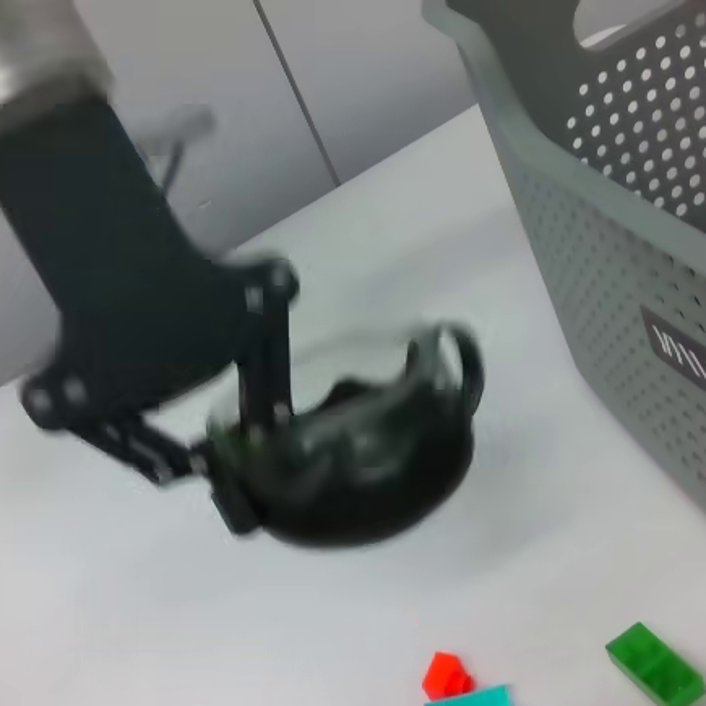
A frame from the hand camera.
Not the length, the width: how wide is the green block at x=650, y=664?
Approximately 16 millimetres.
